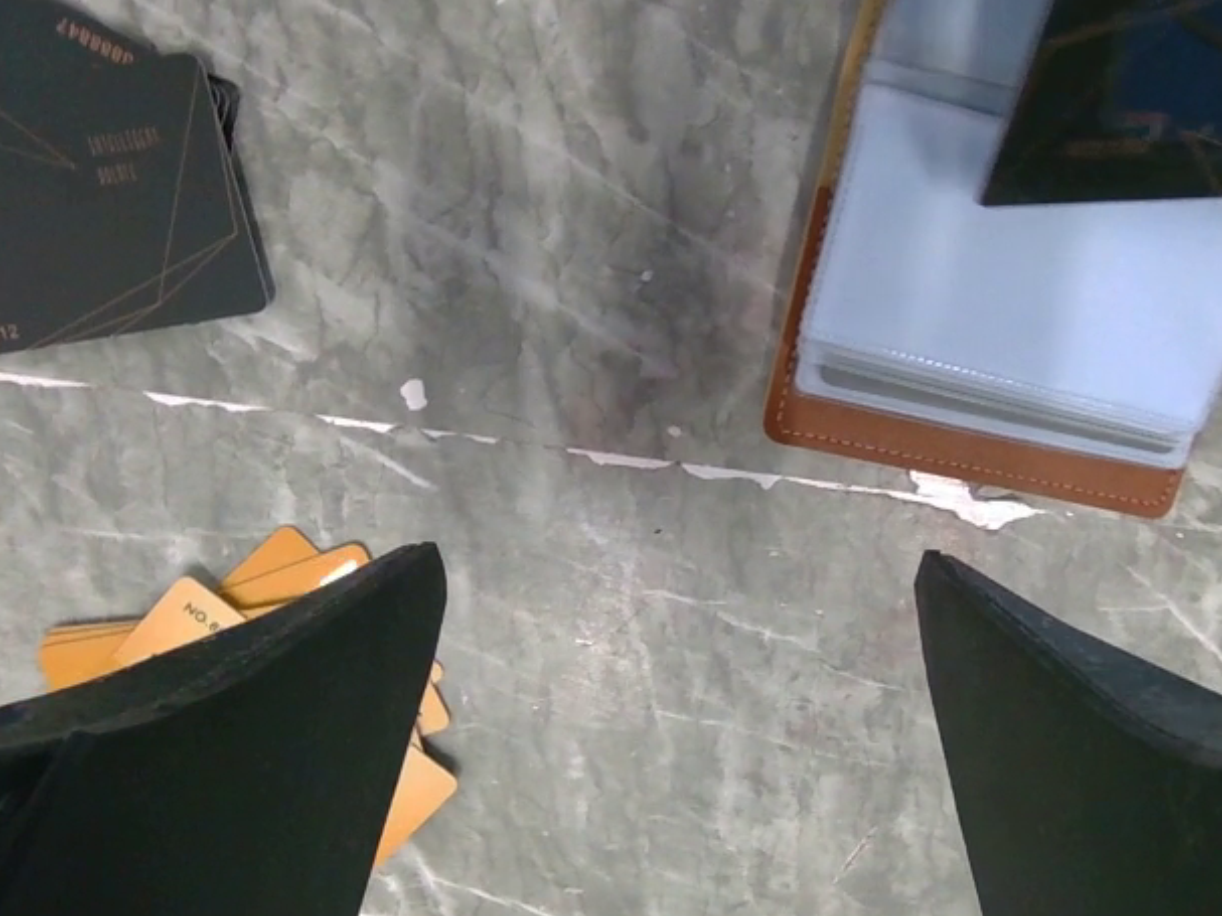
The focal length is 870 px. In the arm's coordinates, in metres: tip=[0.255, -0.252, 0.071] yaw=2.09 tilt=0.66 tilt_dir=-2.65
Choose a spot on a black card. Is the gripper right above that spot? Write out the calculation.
Black card: pixel (53, 216)
Where the gripper would land: (684, 482)
Gap right in the image ≈ -0.135 m
Gap up in the image ≈ 0.061 m
Image right, in the arm's axes = (cos(yaw), sin(yaw)) = (cos(2.09), sin(2.09)) = (-0.496, 0.868)
Image up, in the arm's axes = (-sin(yaw), cos(yaw)) = (-0.868, -0.496)
Move = gap right * image right + gap up * image up = -0.135 * (-0.496, 0.868) + 0.061 * (-0.868, -0.496) = (0.014, -0.147) m
New position = tip + move = (0.255, -0.252) + (0.014, -0.147) = (0.269, -0.399) m
Distance to move = sqrt(0.014^2 + (-0.147)^2) = 0.148 m
Lined up (within 0.02 m)? 0.148 >= 0.02, so no
